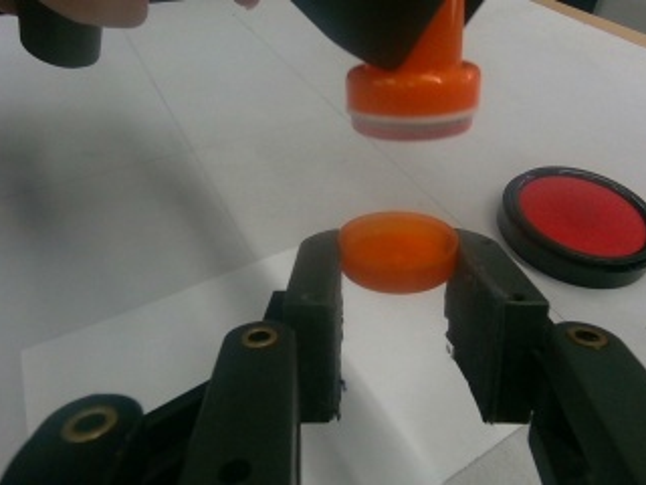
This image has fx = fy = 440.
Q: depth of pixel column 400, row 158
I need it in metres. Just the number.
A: 0.237
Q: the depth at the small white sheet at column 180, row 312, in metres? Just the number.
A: 0.167
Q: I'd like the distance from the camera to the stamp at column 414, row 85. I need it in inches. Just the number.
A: 2.9
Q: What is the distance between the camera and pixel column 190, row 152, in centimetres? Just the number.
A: 24.0
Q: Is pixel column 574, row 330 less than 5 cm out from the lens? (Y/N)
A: N
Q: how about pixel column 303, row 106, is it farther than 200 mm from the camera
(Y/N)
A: Y
